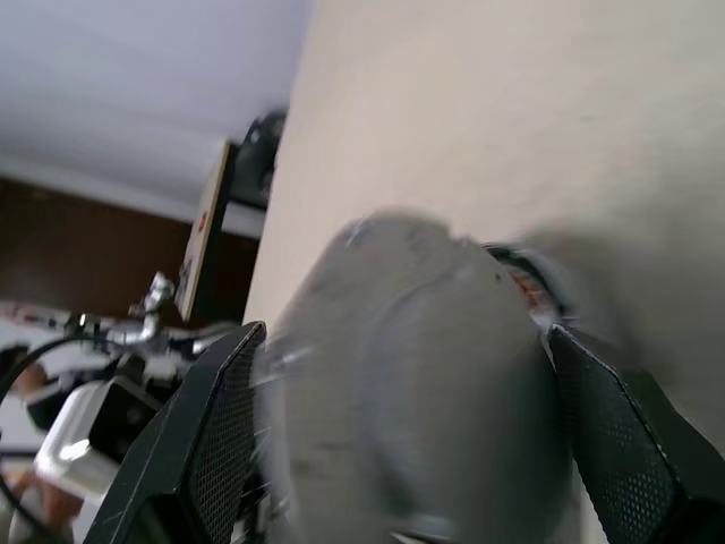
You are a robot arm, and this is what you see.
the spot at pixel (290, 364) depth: 7.4 centimeters
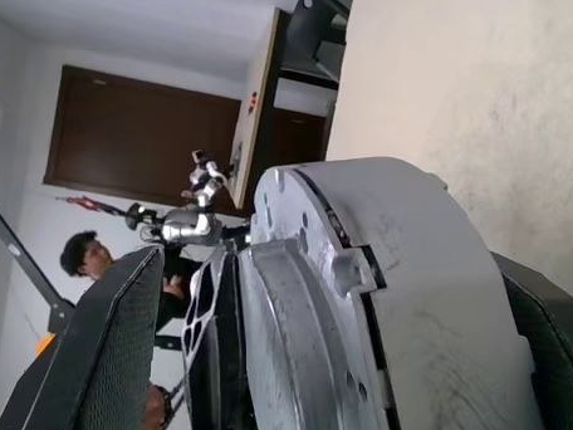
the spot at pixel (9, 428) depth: 6.3 centimeters
